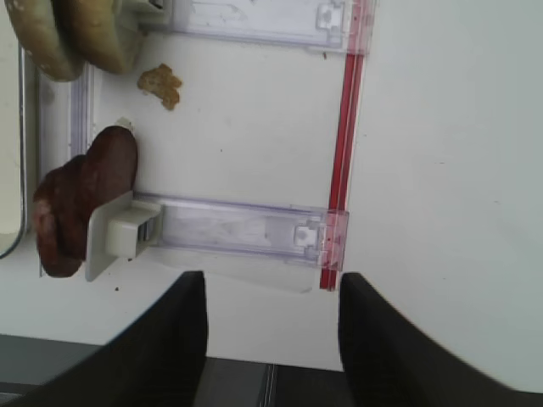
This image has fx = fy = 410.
Which way must you shift to be aligned with the dark meat patties at (81, 199): left or right?

That's left.

Advance the TCP 200 mm along its approach direction: would it remain short of the dark meat patties at (81, 199)?

Nope

